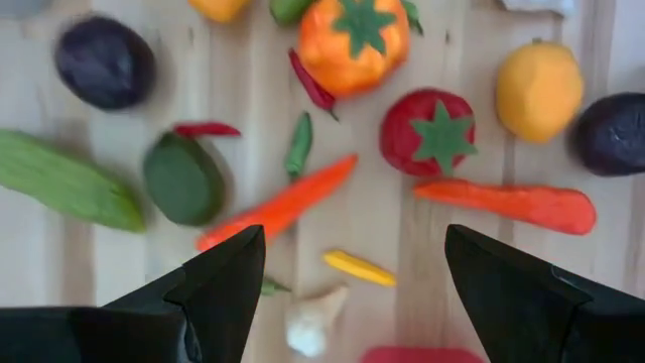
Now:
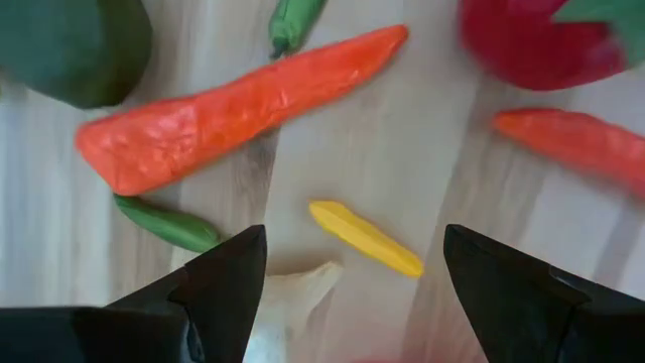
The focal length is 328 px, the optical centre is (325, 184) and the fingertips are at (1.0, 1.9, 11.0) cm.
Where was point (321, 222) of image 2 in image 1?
[331, 264]
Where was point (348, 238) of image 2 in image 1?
[347, 270]
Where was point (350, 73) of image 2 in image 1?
[332, 184]
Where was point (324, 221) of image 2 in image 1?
[332, 262]
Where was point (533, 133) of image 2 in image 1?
[438, 194]
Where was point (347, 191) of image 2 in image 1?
[342, 243]
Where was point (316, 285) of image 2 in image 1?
[335, 301]
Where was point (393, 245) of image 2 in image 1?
[375, 269]
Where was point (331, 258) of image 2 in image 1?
[340, 283]
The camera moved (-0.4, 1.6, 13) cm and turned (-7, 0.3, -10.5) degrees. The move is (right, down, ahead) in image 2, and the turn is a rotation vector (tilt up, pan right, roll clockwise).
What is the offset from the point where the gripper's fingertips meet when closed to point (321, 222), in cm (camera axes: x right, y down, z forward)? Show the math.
Match in image 1: (331, 264)
Lens distortion: small
Without the rotation = (331, 264) rotated by (7, -0.3, 10.5) degrees = (318, 222)
Disparity in x = 318 - 321 = -3 px, too small to triangulate
Estimated depth: about 16.1 cm
Right of the camera = (x - centre x) * depth / focal length = (321 - 325) * 16.1 / 328 = -0.2 cm
Down from the camera = (y - centre y) * depth / focal length = (222 - 184) * 16.1 / 328 = 1.9 cm
From the fingertips = (right, down, depth) - fingertips = (-0.2, 1.9, 16.1) - (1.0, 1.9, 11.0) = (-1.2, 0.0, 5.1) cm
Between the fingers? no
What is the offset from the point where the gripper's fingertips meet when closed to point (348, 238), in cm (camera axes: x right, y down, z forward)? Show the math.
Match in image 1: (347, 270)
Lens distortion: small, but there's too little parallax to triangulate reliably
Estimated depth: about 15.9 cm
Right of the camera = (x - centre x) * depth / focal length = (348 - 325) * 15.9 / 328 = 1.1 cm
Down from the camera = (y - centre y) * depth / focal length = (238 - 184) * 15.9 / 328 = 2.6 cm
From the fingertips = (right, down, depth) - fingertips = (1.1, 2.6, 15.9) - (1.0, 1.9, 11.0) = (0.1, 0.7, 4.9) cm
Between the fingers? no
